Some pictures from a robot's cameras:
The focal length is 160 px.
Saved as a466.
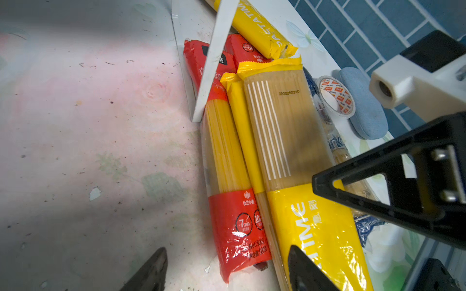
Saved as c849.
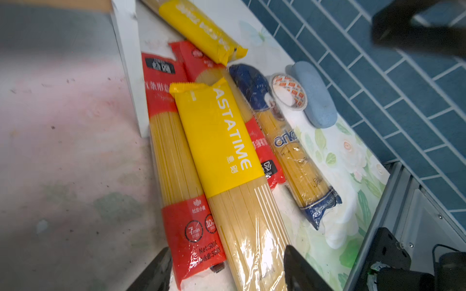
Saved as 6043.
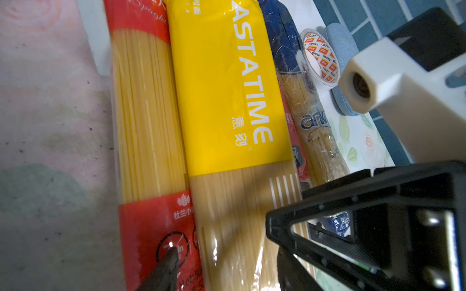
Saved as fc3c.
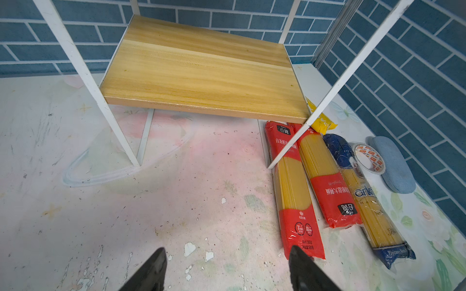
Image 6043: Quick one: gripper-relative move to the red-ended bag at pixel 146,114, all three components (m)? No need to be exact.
left 0.05 m, up 0.06 m, forward 0.05 m
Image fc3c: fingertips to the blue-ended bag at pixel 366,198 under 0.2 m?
no
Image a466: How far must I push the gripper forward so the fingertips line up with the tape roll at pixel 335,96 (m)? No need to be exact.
~0.30 m
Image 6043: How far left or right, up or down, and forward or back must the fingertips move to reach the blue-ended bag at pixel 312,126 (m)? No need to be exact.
right 0.10 m, up 0.03 m, forward 0.12 m
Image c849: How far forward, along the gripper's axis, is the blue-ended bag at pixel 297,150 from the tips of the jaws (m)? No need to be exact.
~0.18 m
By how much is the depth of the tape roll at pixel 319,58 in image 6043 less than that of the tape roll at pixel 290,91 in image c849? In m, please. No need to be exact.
0.09 m
